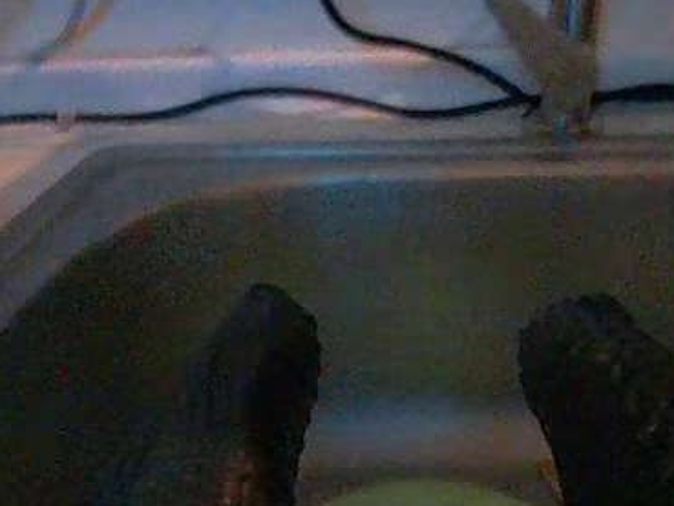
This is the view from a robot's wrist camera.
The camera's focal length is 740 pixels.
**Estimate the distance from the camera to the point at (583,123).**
roughly 0.392 meters

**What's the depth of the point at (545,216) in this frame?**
roughly 0.377 meters

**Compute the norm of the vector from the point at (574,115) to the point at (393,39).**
roughly 0.117 meters

